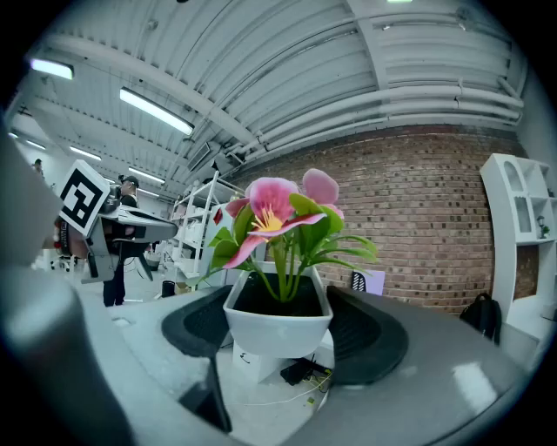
What's the depth to point (203, 153) (centimeters)? No need to be exact. The photo places point (203, 153) at a depth of 212 cm.
Estimate depth: point (326, 167). Use centimeters. No need to be exact. The scene depth at point (326, 167) is 141 cm.
What depth would a depth sensor at the camera report for point (359, 152) (centimeters)? No need to be exact. The depth of point (359, 152) is 121 cm.
Give an estimate of the distance between point (326, 167) and the small white pot @ (278, 325). Use centimeters. No need to be exact. Measured point to point, point (326, 167) and the small white pot @ (278, 325) are 161 cm apart.
Give me the range from the camera to the small white pot @ (278, 325). Use centimeters. No need to be exact. The distance between the lens and the small white pot @ (278, 325) is 6 cm.
Okay, how far behind point (373, 198) does point (318, 129) sit (centimeters)? No need to be exact. Depth-wise, point (318, 129) exceeds point (373, 198) by 26 cm.
Given point (218, 213) and point (163, 256), return the one closer to the camera. For point (218, 213) versus point (163, 256), closer to the camera is point (218, 213).
Please give distance of point (163, 256) from point (218, 213). Use centimeters. No need to be exact. Measured point to point, point (163, 256) and point (218, 213) are 282 cm apart.
